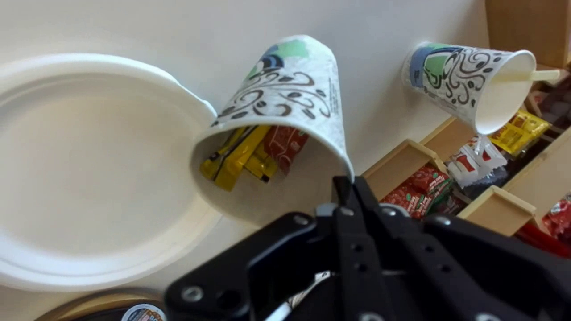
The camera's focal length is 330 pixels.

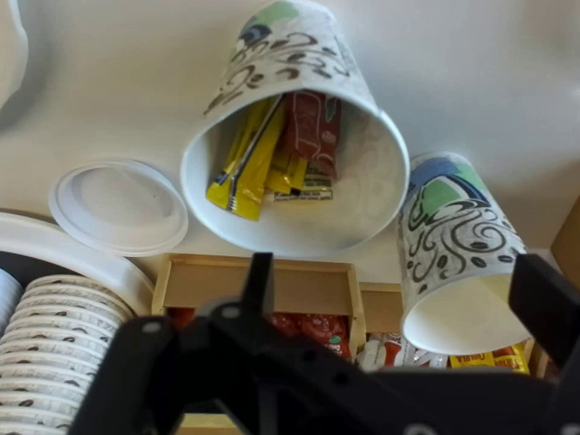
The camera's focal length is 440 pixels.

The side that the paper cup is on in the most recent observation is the right.
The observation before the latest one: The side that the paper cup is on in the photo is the right.
